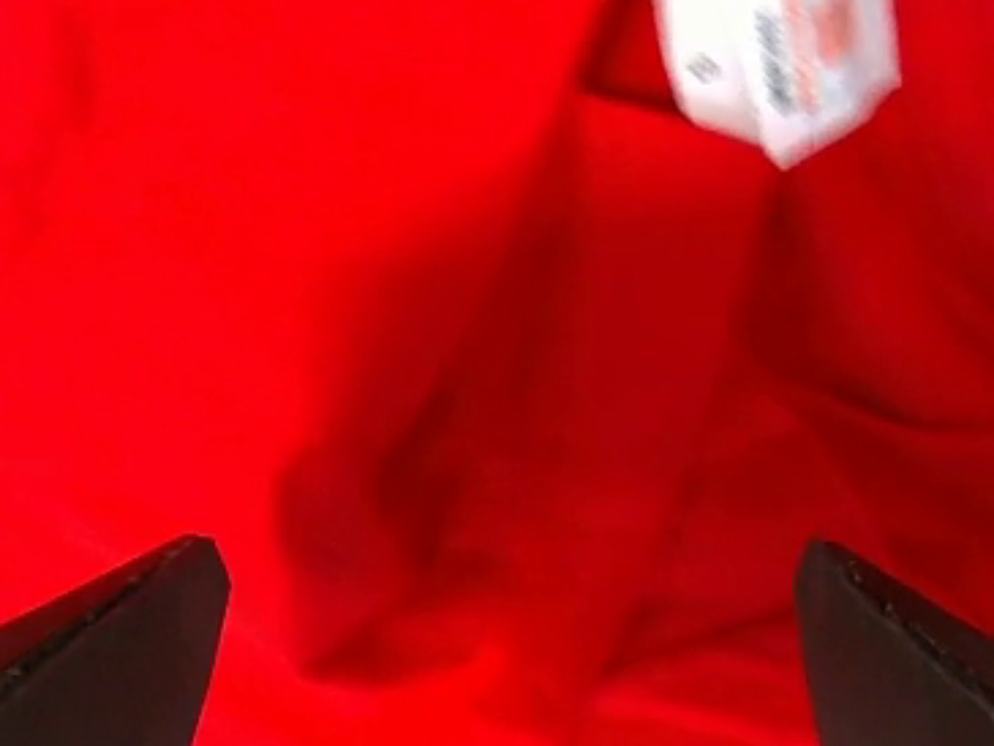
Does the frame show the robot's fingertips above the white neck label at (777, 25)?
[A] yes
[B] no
[B] no
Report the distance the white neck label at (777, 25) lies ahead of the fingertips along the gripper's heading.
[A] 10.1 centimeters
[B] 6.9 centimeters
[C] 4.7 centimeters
[C] 4.7 centimeters
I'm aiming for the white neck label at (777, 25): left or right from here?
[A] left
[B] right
[B] right
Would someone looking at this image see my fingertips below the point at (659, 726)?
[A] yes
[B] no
[B] no
